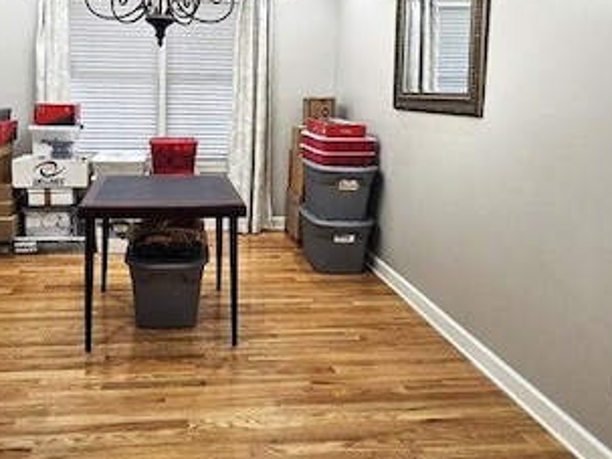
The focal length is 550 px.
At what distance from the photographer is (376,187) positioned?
4.09 m

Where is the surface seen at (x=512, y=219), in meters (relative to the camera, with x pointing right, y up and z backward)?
(0.89, 0.08, -2.68)

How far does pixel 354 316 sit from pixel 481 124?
1.32 m

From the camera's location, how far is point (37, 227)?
13.4 feet

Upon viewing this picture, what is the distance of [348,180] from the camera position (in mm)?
3945

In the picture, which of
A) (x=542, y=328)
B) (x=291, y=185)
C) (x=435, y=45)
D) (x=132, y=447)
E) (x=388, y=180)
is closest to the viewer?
(x=132, y=447)

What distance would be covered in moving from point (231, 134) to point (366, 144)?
136 cm

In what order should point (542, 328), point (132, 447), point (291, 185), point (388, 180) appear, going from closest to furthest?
point (132, 447), point (542, 328), point (388, 180), point (291, 185)

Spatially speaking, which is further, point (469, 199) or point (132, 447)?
point (469, 199)

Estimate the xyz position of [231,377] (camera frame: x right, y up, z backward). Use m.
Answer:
(-0.37, -0.65, -2.65)

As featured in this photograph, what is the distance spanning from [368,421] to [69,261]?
8.41ft

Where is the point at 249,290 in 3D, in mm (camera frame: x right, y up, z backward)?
(-397, -366, -3688)

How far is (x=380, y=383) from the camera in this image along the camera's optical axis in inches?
108

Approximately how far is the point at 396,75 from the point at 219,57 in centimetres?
173

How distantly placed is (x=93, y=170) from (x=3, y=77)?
3.64 ft

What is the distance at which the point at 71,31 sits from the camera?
4.17 m

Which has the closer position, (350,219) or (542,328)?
(542,328)

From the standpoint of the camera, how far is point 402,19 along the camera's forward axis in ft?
11.5

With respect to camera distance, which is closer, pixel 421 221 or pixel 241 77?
pixel 421 221

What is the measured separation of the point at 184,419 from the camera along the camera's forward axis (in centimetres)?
230

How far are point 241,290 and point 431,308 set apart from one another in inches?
45.4

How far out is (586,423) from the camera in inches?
92.4

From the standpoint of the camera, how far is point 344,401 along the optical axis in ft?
8.39
